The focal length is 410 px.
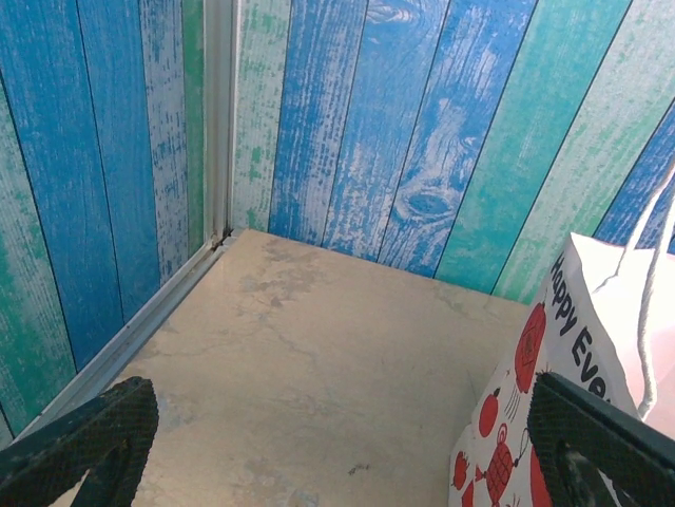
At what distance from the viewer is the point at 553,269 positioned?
26.9 cm

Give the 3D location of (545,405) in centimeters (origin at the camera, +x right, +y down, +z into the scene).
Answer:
(4.5, 3.3, 8.8)

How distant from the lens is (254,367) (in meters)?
0.455

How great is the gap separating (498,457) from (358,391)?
0.638 feet

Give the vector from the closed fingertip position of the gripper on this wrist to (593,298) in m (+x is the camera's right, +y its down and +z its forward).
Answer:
(0.126, -0.011, 0.108)

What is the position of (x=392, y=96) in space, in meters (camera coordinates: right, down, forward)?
(0.071, -0.210, 0.548)

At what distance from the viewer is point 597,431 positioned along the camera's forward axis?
0.070 metres

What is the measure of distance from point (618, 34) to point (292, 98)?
400 mm

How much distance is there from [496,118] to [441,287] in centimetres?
25.4

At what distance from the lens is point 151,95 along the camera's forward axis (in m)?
0.450

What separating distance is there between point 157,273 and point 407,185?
1.238 feet

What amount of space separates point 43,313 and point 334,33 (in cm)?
45.5

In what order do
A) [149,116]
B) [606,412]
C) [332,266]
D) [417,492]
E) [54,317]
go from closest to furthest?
[606,412] < [417,492] < [54,317] < [149,116] < [332,266]

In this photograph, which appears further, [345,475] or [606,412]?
[345,475]

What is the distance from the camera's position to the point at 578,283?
222 millimetres

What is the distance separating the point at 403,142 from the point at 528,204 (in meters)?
0.199

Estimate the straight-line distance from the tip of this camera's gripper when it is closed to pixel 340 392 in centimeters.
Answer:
37.2

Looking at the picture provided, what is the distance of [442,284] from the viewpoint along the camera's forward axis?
2.113 feet

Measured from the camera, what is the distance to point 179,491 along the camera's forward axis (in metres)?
0.340

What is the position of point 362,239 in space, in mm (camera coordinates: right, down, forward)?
(37, -24, 667)

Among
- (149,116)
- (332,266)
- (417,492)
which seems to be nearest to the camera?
(417,492)

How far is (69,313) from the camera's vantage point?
0.416 meters

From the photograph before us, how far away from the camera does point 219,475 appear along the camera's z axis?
0.355m

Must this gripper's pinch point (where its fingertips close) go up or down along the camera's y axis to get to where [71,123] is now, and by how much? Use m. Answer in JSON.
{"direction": "up", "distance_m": 0.146}

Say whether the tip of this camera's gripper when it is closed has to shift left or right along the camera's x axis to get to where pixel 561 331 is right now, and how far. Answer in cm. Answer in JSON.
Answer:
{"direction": "right", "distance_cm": 12.4}

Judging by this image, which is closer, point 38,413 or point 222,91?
point 38,413

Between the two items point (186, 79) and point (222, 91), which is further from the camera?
point (222, 91)
